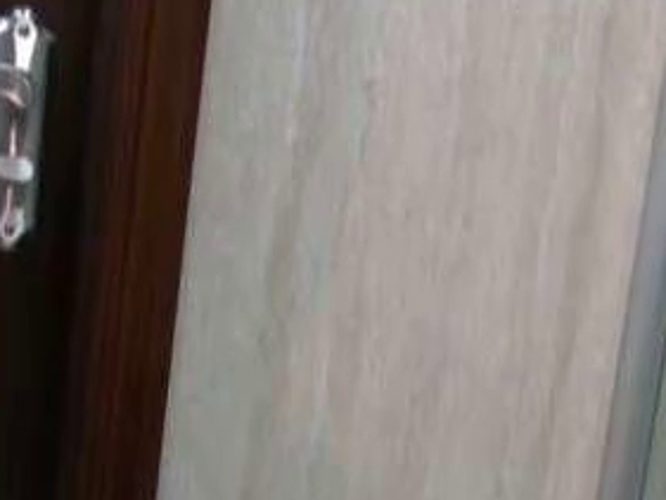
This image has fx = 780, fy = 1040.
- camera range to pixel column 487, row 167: 71.9 centimeters
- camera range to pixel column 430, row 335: 71.5 centimeters
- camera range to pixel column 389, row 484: 71.5 centimeters
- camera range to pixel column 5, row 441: 68.3 centimeters
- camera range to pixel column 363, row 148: 67.4 centimeters
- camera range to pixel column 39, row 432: 68.4 centimeters
